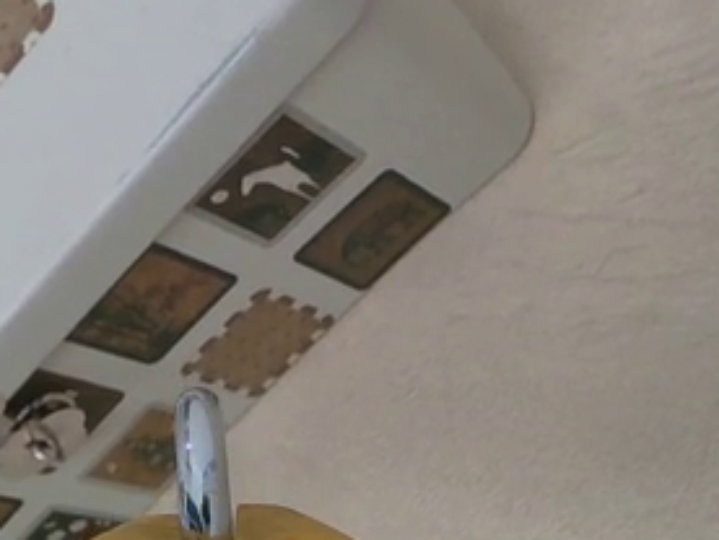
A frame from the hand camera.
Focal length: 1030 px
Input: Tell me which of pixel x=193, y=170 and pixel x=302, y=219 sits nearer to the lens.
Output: Pixel x=193, y=170.
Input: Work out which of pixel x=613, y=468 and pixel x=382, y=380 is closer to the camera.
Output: Pixel x=613, y=468.
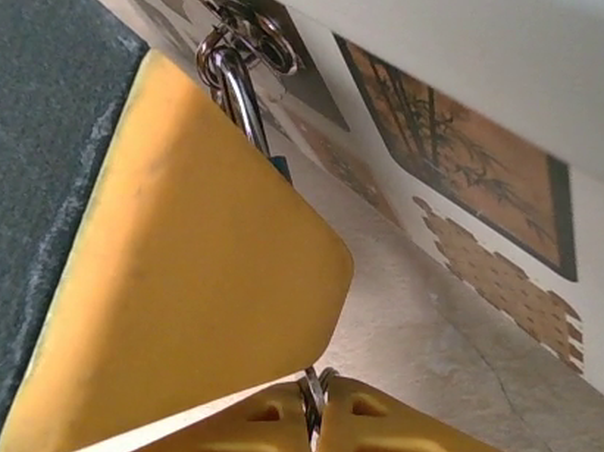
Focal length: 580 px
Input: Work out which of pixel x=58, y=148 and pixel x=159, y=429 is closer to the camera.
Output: Pixel x=58, y=148.
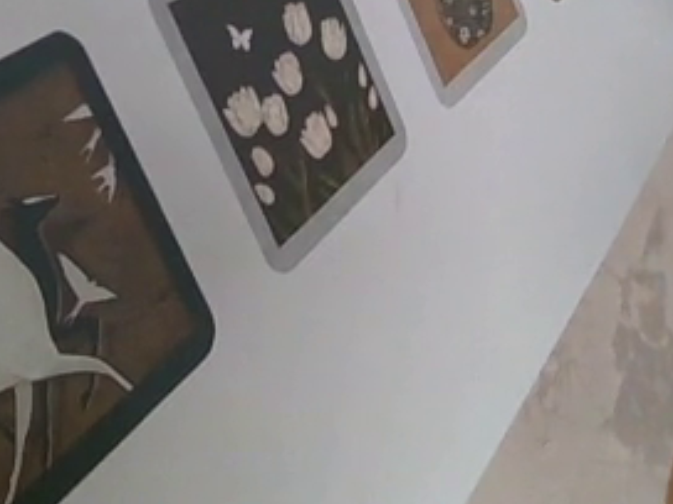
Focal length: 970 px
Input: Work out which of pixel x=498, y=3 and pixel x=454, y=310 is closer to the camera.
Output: Pixel x=454, y=310.
